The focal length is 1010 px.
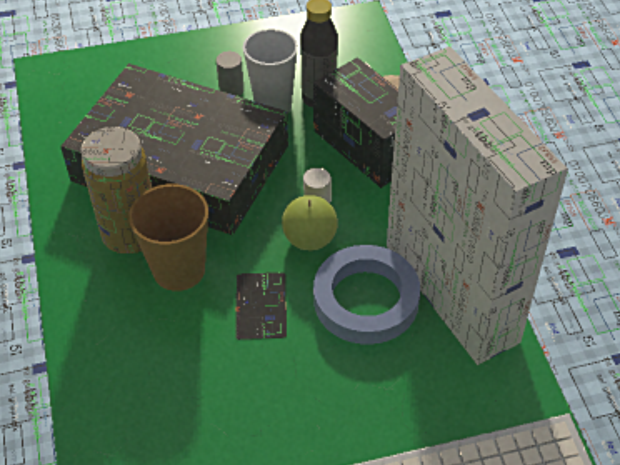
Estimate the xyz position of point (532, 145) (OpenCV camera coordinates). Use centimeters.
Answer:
(19.3, -7.5, 86.7)

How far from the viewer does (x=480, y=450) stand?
0.966 meters

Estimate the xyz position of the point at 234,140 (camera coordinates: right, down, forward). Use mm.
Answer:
(-87, -106, 1170)

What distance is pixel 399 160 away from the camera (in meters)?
1.022

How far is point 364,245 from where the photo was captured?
111.7cm

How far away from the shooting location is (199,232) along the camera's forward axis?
1041 millimetres

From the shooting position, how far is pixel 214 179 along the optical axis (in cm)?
113.3

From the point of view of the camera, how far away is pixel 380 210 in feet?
3.873

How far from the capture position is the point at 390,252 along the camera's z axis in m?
1.111

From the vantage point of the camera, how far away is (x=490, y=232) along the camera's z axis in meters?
0.902

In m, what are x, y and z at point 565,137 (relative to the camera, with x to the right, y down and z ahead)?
(0.623, -0.232, 2.428)

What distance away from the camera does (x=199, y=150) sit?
1.161 m
